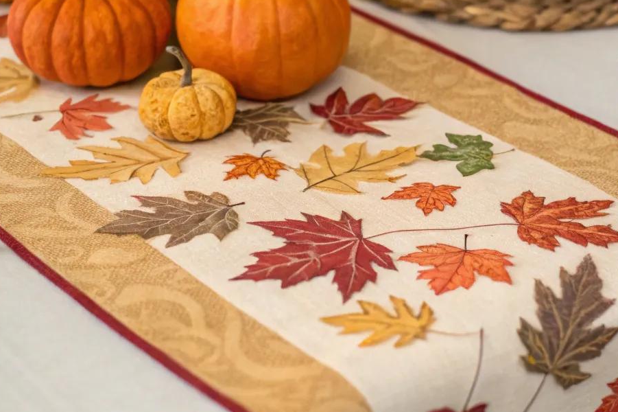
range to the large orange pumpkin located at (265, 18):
1.38 metres
